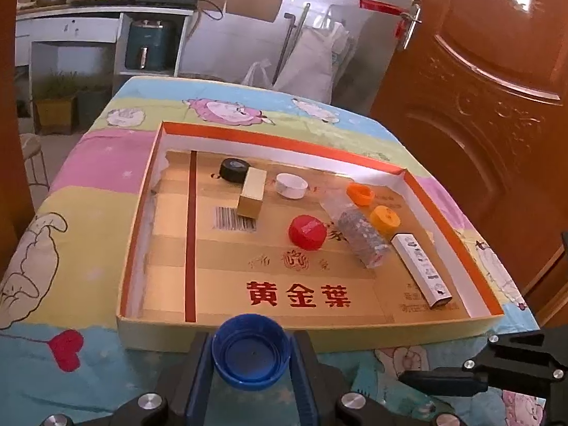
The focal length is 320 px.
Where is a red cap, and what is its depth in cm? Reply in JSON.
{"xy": [308, 232], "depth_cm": 24.2}
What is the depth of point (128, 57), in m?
1.334
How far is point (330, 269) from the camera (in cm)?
23.9
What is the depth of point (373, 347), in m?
0.193
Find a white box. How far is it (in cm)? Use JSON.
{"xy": [423, 270], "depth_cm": 25.3}
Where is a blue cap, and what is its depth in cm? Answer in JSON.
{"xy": [251, 362], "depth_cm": 12.4}
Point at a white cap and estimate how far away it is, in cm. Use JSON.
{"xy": [291, 184], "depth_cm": 28.7}
